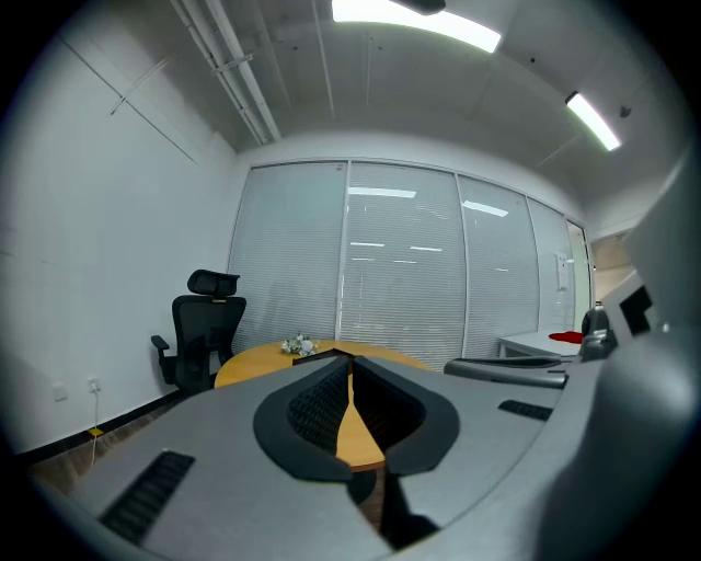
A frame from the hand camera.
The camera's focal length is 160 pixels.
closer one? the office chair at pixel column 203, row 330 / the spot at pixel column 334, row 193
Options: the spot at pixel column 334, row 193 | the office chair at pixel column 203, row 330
the office chair at pixel column 203, row 330
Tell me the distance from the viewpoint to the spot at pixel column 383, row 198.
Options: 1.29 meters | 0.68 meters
1.29 meters
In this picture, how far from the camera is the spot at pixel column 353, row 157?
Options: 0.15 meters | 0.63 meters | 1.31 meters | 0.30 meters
1.31 meters
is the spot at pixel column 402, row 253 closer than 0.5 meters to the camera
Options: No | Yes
No
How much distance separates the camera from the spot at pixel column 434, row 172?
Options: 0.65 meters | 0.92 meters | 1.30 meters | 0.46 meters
1.30 meters
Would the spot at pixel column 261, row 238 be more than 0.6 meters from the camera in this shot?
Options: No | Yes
Yes
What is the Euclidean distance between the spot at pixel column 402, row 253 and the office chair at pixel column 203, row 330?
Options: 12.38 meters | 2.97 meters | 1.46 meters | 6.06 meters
1.46 meters
